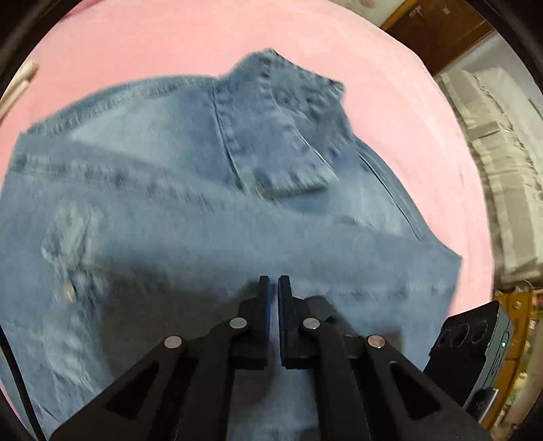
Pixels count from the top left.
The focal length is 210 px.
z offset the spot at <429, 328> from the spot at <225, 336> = 4.4 cm
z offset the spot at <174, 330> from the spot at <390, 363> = 4.4 cm
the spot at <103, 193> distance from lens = 9.4 cm
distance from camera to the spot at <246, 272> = 9.8 cm
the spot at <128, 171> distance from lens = 9.8 cm
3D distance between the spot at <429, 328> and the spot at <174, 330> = 16.1 cm
